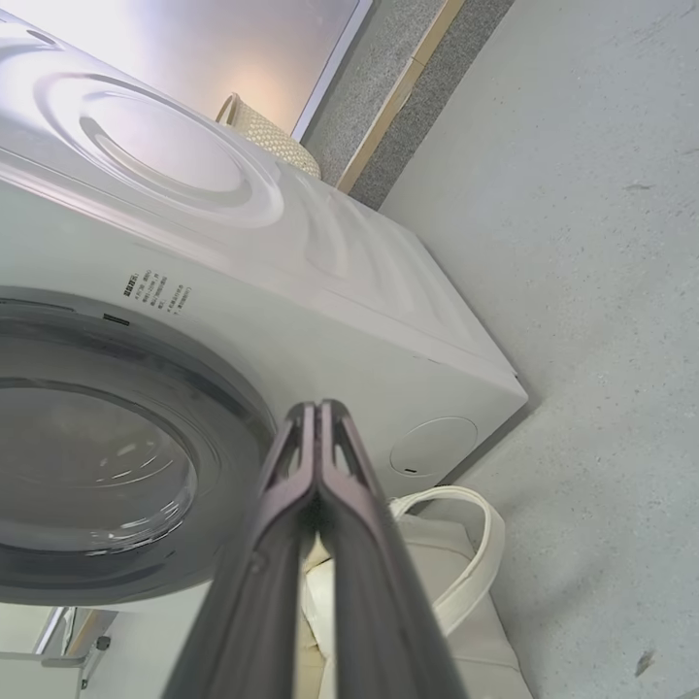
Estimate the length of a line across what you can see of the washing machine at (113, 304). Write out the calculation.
Real size ~ 67.9 cm
Edges: (113, 69), (113, 602)
Size in the image = 602 - 69 = 533 px
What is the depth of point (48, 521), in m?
0.612
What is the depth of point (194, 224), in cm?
41.7
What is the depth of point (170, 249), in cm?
38.0
